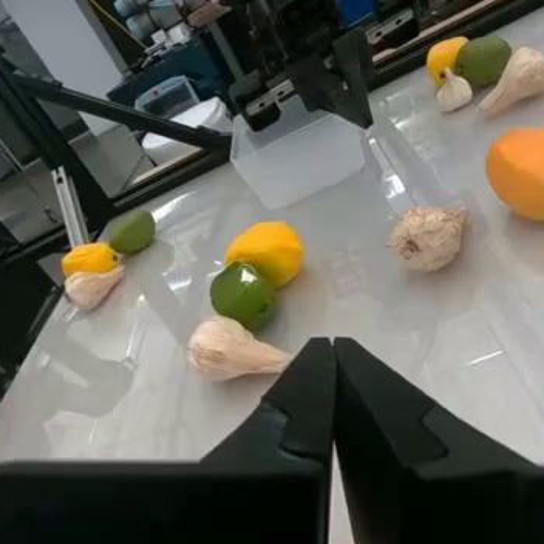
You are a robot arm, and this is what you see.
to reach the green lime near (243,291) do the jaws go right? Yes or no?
No
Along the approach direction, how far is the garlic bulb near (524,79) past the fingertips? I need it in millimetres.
369 millimeters
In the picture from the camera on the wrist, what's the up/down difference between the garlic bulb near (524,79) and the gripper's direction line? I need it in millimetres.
Up by 57 millimeters
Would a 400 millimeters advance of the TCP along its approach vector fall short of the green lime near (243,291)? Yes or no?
No
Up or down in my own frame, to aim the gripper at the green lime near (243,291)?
Down
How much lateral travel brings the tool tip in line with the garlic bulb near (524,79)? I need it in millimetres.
Right by 192 millimeters
